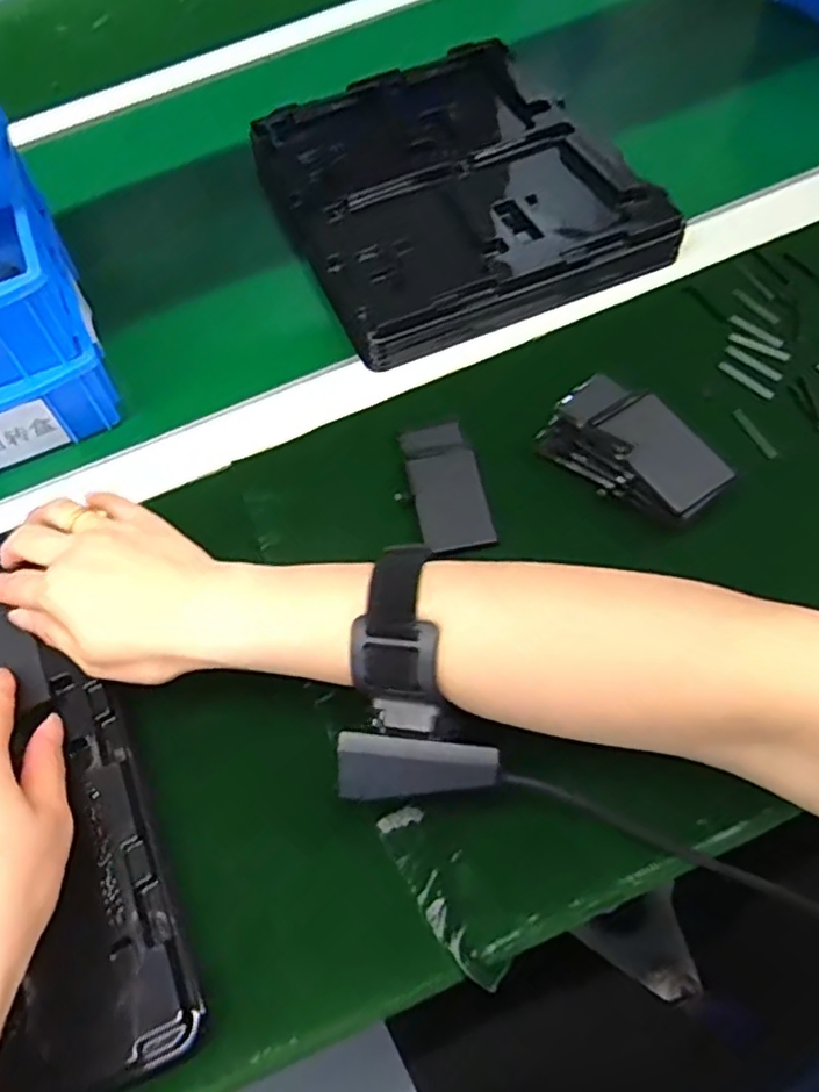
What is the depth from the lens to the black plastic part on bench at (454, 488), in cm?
42.9
